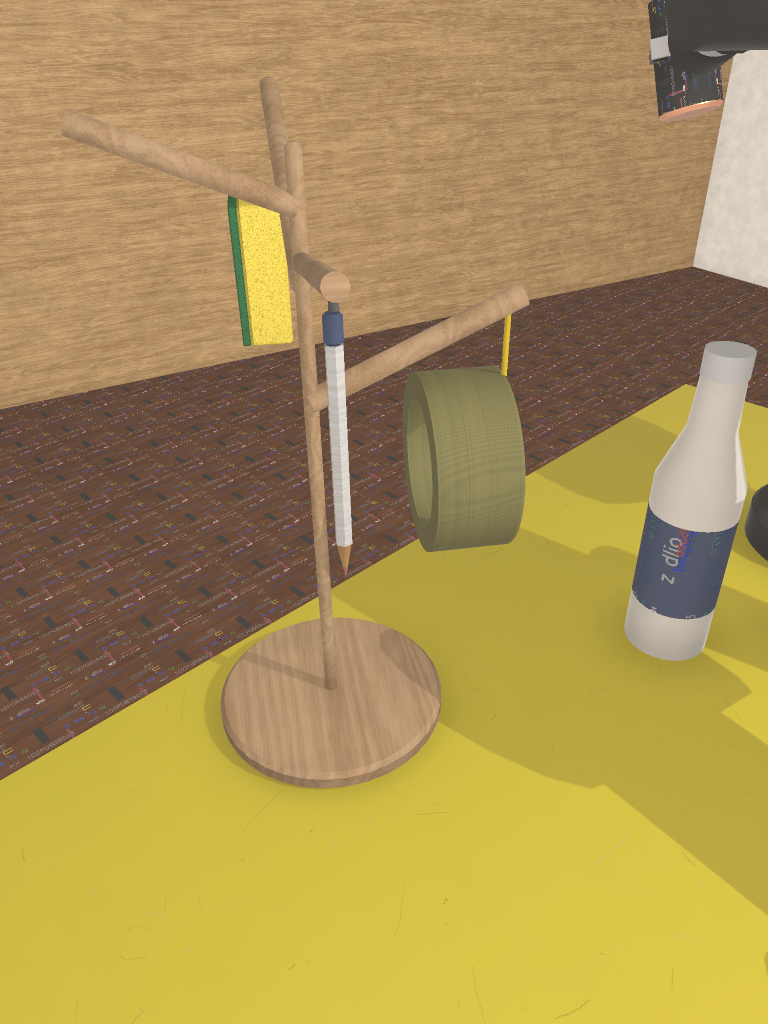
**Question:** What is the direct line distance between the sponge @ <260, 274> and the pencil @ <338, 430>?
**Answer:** About 12.7 inches.

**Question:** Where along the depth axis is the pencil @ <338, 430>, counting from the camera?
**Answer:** About 10.9 inches.

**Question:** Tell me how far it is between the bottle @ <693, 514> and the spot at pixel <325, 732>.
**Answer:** About 11.1 inches.

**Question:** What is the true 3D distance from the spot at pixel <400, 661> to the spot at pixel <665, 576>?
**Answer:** About 7.7 inches.

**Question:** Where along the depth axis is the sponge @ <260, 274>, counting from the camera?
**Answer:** About 21.9 inches.

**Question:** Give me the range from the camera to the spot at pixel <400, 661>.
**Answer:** About 22.1 inches.

